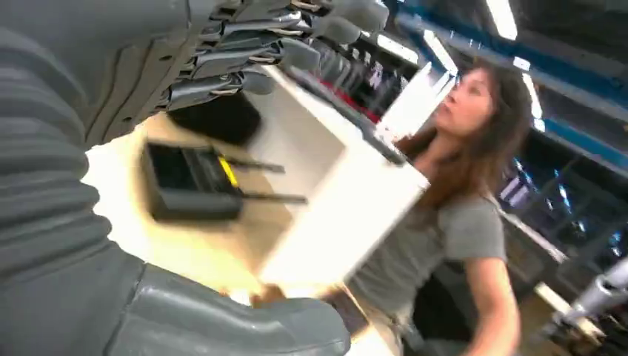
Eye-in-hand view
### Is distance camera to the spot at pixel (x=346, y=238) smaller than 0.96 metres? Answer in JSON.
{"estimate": true}

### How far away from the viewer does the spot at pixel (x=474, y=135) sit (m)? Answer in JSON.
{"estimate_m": 0.744}

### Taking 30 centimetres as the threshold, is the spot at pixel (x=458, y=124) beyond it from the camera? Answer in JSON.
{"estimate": true}

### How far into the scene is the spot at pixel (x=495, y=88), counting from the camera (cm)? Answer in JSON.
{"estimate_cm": 72.5}

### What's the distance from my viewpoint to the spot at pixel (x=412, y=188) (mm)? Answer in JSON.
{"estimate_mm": 514}

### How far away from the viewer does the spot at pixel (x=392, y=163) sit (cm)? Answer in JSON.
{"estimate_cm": 44.6}

